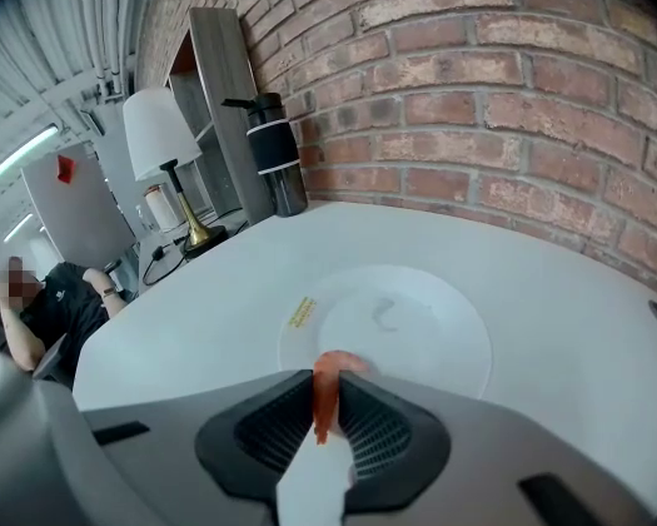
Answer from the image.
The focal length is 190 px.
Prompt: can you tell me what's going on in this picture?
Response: a gripper is holding an orange shrimp-like item over a white plate on a white table, with a bottle, a lamp and a seated person in the background.

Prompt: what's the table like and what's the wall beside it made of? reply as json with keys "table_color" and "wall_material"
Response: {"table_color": "white", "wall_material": "brick"}

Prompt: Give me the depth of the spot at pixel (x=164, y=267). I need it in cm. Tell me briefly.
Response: Around 39.2 cm.

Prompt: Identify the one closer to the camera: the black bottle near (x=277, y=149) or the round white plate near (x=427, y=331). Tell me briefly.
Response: The round white plate, it seems.

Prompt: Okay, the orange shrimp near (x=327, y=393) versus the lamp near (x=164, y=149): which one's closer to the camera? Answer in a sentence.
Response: It's the orange shrimp.

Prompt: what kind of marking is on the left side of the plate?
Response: small yellow lettering

